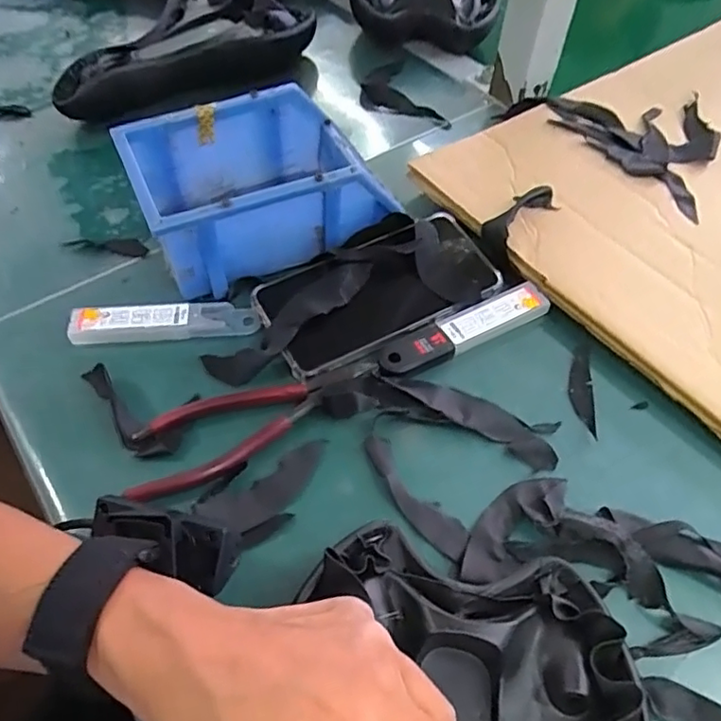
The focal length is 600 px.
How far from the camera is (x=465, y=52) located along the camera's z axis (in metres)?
0.648

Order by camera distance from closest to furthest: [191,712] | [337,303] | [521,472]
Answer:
[191,712], [521,472], [337,303]

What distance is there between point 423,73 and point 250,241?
34.8 centimetres

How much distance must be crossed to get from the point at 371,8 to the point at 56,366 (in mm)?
466

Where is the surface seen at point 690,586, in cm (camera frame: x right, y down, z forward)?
(17.4, 12.0, 31.8)

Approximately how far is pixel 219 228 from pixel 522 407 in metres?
0.227

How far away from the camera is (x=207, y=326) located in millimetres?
411

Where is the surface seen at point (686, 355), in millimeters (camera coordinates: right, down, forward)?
(211, -2, 401)

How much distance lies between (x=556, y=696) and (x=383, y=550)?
0.314ft

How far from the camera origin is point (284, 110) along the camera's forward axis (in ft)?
1.534

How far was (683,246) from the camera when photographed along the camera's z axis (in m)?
0.459

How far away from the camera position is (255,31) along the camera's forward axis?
1.941 feet

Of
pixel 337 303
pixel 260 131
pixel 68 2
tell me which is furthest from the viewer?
pixel 68 2

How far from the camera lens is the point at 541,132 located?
0.544 meters

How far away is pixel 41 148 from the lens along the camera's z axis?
546 mm

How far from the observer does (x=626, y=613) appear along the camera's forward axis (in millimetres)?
310

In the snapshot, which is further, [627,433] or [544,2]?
[544,2]

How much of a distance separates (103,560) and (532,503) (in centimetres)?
23.1

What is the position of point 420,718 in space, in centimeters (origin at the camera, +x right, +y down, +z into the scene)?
(2.1, 12.6, 20.4)

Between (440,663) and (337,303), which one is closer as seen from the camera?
(440,663)

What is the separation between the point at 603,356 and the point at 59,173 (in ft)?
1.537

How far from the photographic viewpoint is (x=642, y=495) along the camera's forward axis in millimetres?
359

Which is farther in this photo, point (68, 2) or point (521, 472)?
point (68, 2)
